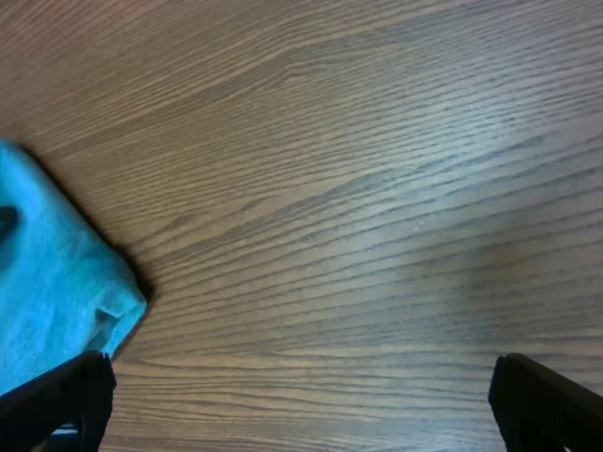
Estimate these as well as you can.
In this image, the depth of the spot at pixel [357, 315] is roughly 29.2 centimeters.
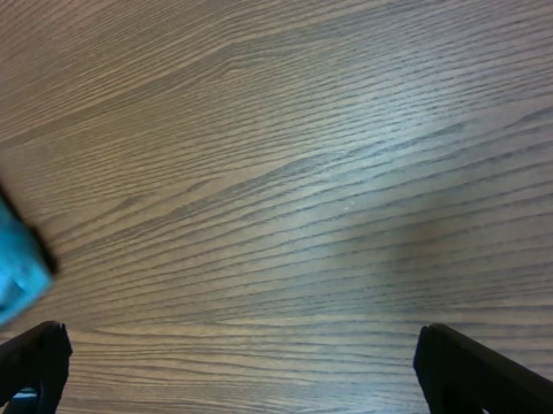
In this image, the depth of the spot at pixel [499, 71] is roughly 24.7 centimeters.
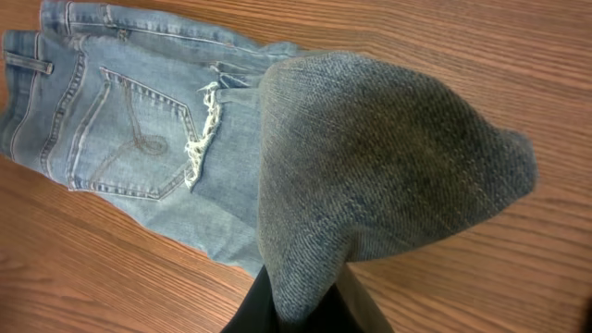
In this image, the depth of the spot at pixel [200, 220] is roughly 31.8 centimeters.
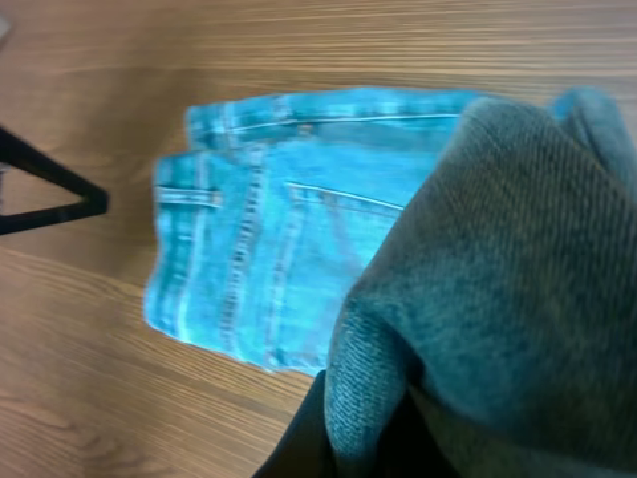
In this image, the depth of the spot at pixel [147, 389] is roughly 43.3 centimeters.
